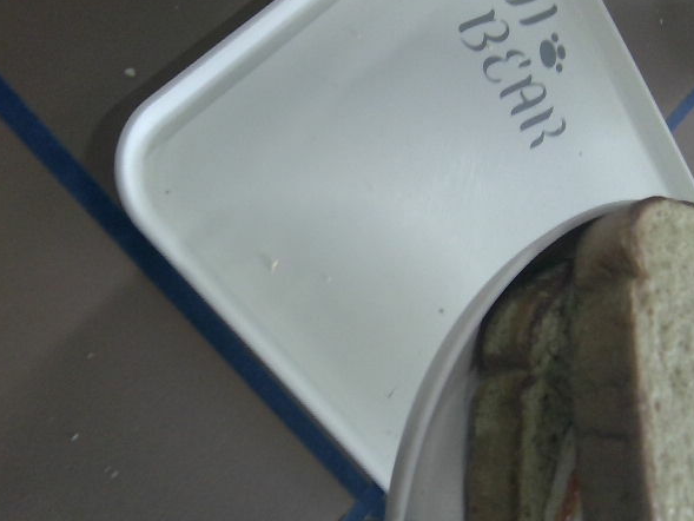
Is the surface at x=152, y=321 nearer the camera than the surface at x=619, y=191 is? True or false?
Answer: true
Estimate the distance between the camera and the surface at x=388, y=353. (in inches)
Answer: 10.5
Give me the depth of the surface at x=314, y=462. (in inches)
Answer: 9.9
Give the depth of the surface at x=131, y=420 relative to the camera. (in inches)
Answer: 8.6
